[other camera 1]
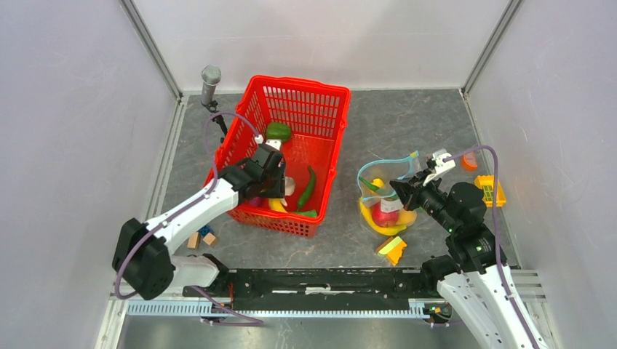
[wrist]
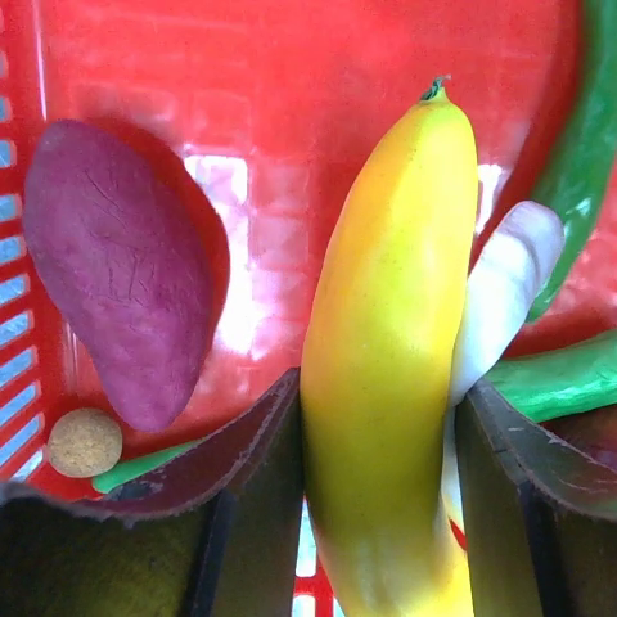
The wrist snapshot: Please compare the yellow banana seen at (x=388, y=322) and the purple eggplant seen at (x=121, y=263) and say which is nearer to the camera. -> the yellow banana
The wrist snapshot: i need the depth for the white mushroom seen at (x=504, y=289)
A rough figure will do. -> approximately 131 millimetres
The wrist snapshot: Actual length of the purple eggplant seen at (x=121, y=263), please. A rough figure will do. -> approximately 101 millimetres
